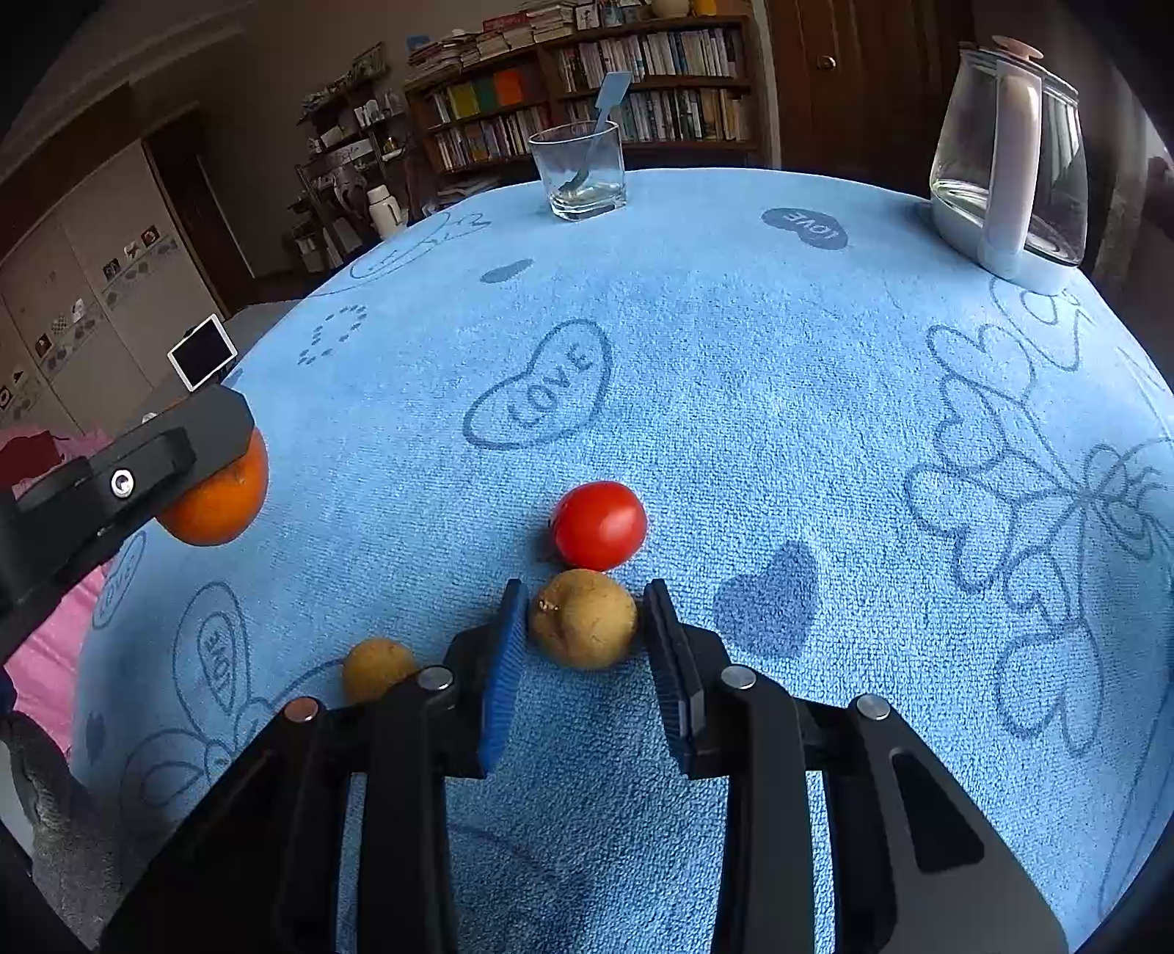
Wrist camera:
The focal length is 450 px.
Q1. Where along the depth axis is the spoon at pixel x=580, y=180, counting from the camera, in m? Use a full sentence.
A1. The spoon at pixel x=580, y=180 has a depth from the camera of 0.31 m.

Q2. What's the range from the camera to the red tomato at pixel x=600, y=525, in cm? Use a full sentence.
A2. The estimated depth of the red tomato at pixel x=600, y=525 from the camera is 12 cm.

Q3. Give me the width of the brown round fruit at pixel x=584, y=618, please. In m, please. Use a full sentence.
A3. The brown round fruit at pixel x=584, y=618 is approximately 0.03 m in width.

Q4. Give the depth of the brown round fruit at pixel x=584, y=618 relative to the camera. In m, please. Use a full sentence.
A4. The estimated depth of the brown round fruit at pixel x=584, y=618 from the camera is 0.10 m.

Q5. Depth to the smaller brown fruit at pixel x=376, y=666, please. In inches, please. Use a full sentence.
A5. The distance from the camera to the smaller brown fruit at pixel x=376, y=666 is 4 in.

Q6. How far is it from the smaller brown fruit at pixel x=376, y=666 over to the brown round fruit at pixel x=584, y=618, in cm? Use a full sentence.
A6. The estimated distance from the brown round fruit at pixel x=584, y=618 to the smaller brown fruit at pixel x=376, y=666 is 6 cm.

